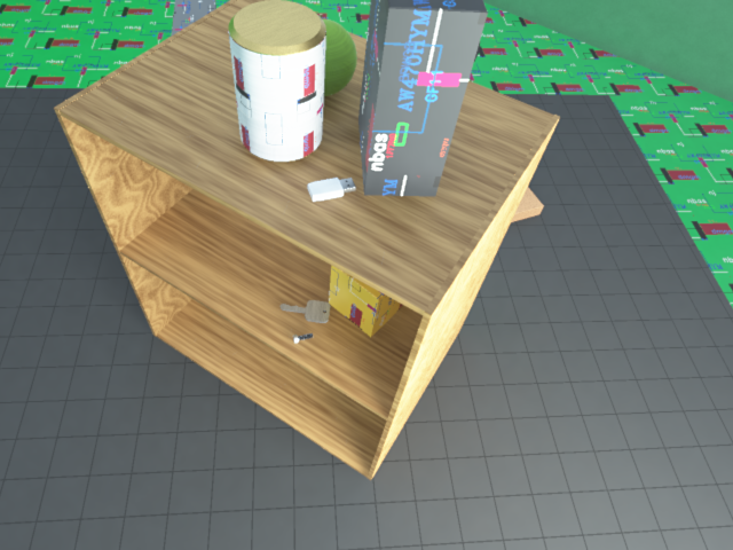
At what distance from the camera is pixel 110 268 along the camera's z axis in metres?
0.892

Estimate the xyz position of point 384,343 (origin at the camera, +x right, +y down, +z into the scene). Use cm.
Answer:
(2.0, 7.8, 61.6)

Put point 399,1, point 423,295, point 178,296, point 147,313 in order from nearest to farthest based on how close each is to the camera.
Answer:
1. point 399,1
2. point 423,295
3. point 147,313
4. point 178,296

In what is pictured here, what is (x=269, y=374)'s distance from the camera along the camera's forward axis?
2.634ft

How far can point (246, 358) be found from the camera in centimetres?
81.5

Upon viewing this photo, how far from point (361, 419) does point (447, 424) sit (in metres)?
0.126

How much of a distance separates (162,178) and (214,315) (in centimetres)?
26.7

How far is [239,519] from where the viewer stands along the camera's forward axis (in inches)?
27.02

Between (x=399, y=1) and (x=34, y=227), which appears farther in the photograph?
(x=34, y=227)

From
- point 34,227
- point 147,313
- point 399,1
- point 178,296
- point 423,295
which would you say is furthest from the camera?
point 34,227

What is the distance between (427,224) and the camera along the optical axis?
1.468 feet

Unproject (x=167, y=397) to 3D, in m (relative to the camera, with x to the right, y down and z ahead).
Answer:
(-0.289, 0.178, 0.772)

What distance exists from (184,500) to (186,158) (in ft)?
1.517

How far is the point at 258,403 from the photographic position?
30.55 inches

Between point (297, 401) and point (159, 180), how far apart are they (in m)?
0.361

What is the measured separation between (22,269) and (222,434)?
0.456 metres

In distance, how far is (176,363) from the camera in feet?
2.637

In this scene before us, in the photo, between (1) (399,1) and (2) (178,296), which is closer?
(1) (399,1)

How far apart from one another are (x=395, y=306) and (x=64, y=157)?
0.796 metres

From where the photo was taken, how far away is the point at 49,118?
3.598ft

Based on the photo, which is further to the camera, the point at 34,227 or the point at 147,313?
the point at 34,227

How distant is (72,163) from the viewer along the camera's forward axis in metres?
1.028

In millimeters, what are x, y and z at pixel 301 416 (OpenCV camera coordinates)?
(-93, 203, 770)
